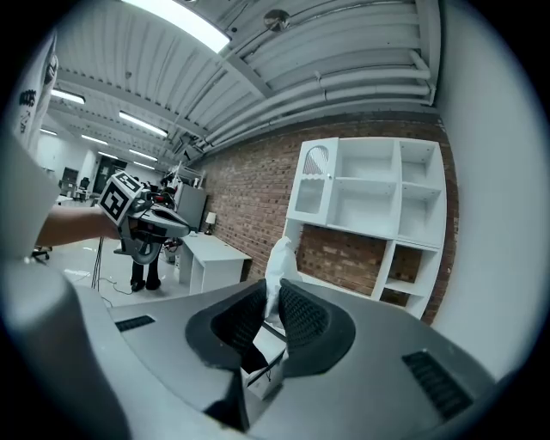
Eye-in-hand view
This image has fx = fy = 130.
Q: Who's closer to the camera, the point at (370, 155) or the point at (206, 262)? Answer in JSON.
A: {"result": "point at (370, 155)"}
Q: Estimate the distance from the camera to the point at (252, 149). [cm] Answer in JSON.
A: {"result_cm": 194.0}
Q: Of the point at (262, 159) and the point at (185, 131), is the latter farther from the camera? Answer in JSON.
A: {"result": true}
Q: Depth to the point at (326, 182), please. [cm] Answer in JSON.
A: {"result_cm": 82.6}
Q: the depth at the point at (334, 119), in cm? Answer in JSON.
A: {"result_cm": 118.7}
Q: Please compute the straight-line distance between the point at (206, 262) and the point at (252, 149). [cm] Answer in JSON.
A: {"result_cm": 174.3}
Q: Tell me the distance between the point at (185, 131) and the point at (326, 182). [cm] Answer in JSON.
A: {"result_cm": 374.4}
